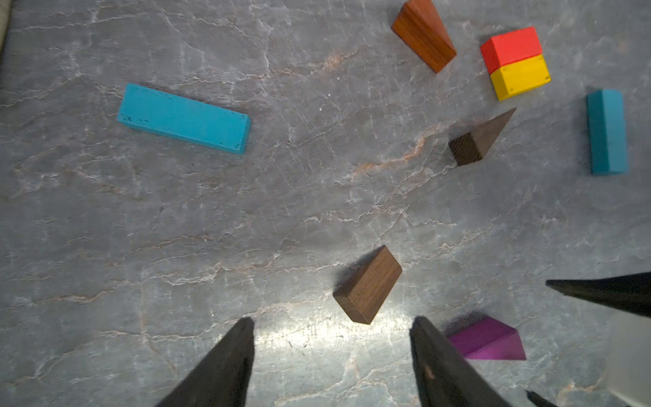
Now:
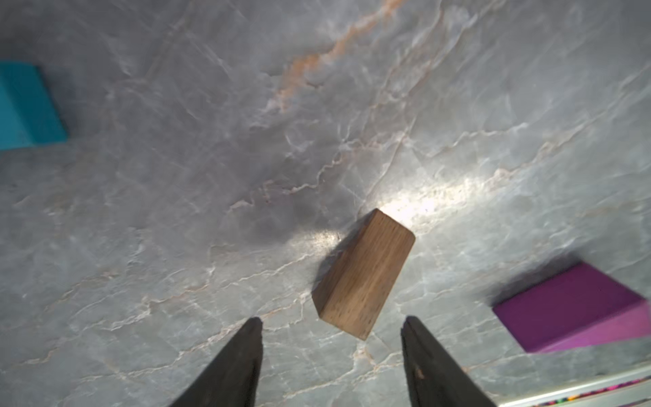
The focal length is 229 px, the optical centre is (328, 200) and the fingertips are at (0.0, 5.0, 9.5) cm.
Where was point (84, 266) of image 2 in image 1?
[194, 226]
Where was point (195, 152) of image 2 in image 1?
[303, 183]
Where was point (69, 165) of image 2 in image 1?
[232, 166]
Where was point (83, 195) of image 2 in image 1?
[228, 183]
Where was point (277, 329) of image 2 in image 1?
[299, 320]
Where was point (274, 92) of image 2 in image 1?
[351, 171]
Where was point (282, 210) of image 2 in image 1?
[334, 229]
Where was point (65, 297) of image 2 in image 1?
[160, 245]
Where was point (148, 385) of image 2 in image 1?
[160, 356]
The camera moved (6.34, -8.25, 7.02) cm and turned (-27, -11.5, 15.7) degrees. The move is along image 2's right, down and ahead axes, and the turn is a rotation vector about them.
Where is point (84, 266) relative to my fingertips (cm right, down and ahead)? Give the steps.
Same point in image 1: (194, 226)
Lens distortion: small
With the camera's turn undone = (194, 226) rotated by (27, 11.5, -15.7) degrees = (244, 146)
Shift in x = 244 - 84 = 160 px
Pixels from centre = 244 - 328 = -84 px
Depth = (focal length · move right - pixels from centre · move ahead) / shift = (229 · 6.34 - (-84) · 7.02) / 160 = (1451.86 - (-589.68)) / 160 = 2041.54 / 160 = 12.8 cm
Right of the camera ≈ -13.7 cm
Down from the camera ≈ 3.4 cm
From the fingertips = (right, down, depth) - fingertips = (-13.7, 3.4, 12.8) - (0.0, 5.0, 9.5) = (-13.7, -1.6, 3.3) cm
Between the fingers? no
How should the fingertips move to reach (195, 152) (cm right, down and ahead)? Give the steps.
Same point in image 1: (303, 183)
Lens distortion: small
With the camera's turn undone = (303, 183) rotated by (27, 11.5, -15.7) degrees = (328, 65)
Shift in x = 328 - 195 = 133 px
Pixels from centre = 328 - 328 = 0 px
Depth = (focal length · move right - pixels from centre · move ahead) / shift = (229 · 6.34 - 0 · 7.02) / 133 = (1451.86 - 0) / 133 = 1451.86 / 133 = 10.9 cm
Right of the camera = (x - centre x) · depth / focal length = (195 - 328) · 10.9 / 229 = -6.3 cm
Down from the camera = (y - centre y) · depth / focal length = (152 - 200) · 10.9 / 229 = -2.3 cm
From the fingertips = (right, down, depth) - fingertips = (-6.3, -2.3, 10.9) - (0.0, 5.0, 9.5) = (-6.3, -7.3, 1.4) cm
Between the fingers? no
